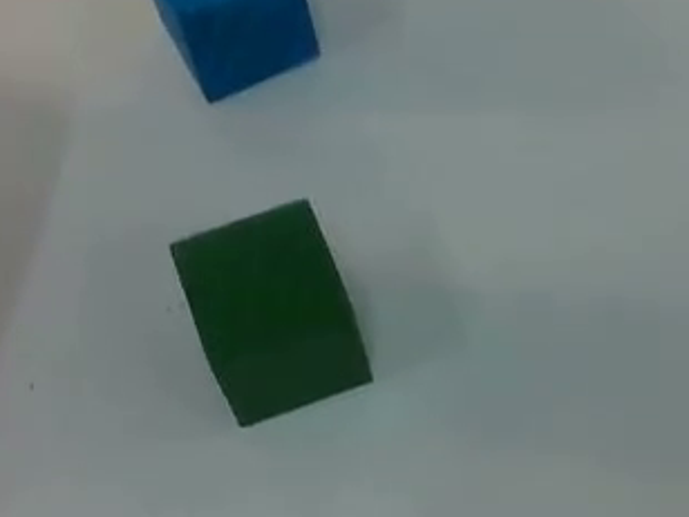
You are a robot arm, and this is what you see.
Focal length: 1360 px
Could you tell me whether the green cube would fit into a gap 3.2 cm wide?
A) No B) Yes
A) No
